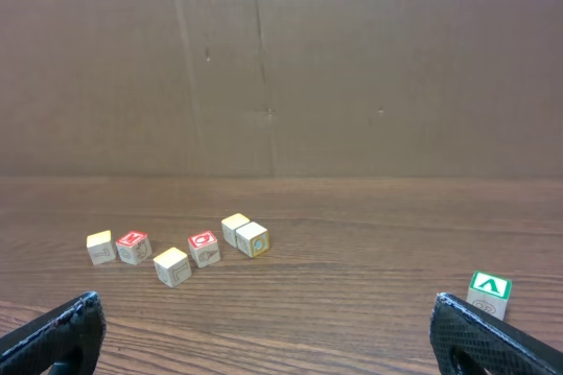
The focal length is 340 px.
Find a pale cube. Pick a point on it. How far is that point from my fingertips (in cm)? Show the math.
Where the fingertips would meet: pixel (264, 311), depth ≈ 9.5 cm
Pale cube: pixel (253, 241), depth ≈ 42.3 cm
Ahead = object depth − fingertip depth = 42.3 − 9.5 = 32.8 cm
Right of the fingertips ≈ -1.5 cm
Down from the fingertips ≈ 3.4 cm
Straight-line distance = √(ahead² + right² + down²) = √(32.8² + (-1.5)² + 3.4²) = 33.0 cm
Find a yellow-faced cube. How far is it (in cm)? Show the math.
Position in the image: (99, 240)
Edge pixels: (96, 233), (104, 261)
Size in pixels = √((104 − 96)² + (261 − 233)²) = 29 px
Physical size ≈ 3.9 cm
Depth = focal length × physical size / size in pixels = 340 × 3.9 / 29 = 45.7 cm
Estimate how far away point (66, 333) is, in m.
0.08
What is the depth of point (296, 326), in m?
0.33
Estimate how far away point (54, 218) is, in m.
0.60
